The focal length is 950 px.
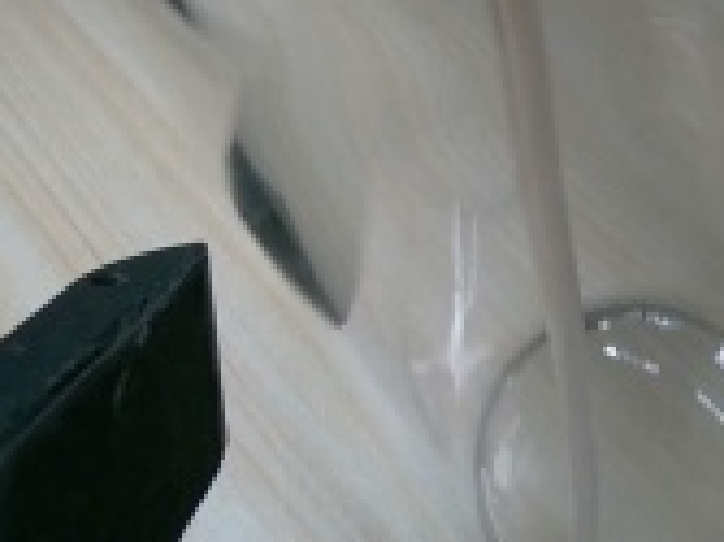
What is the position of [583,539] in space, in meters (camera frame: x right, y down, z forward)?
(0.032, 0.039, 0.135)

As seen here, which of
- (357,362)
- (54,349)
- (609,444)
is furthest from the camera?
(357,362)

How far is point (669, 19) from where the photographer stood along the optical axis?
185mm

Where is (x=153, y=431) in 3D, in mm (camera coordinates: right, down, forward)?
(-16, 13, 82)

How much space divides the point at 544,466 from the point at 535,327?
24 millimetres

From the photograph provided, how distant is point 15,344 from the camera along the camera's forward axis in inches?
3.04

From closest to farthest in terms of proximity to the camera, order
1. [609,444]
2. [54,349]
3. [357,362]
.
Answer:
[54,349], [609,444], [357,362]

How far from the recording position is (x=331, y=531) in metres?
0.148

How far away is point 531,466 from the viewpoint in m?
0.143

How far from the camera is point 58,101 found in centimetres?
22.1

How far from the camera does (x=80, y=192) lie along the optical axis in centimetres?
20.3

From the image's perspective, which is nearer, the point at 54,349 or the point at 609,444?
the point at 54,349

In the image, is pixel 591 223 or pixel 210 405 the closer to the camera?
pixel 210 405

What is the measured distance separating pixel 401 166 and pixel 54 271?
69 millimetres

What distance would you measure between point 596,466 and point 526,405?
1.5cm

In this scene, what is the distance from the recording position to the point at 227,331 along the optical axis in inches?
6.84

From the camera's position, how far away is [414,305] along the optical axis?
0.166 m

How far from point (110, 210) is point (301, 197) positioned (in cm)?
3.9

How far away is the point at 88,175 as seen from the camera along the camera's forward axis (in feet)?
0.671

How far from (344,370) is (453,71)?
0.227 ft

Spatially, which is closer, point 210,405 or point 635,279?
point 210,405

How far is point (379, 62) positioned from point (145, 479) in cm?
13.5

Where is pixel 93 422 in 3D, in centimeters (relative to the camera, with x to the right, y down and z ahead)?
(-1.9, 1.1, 7.4)
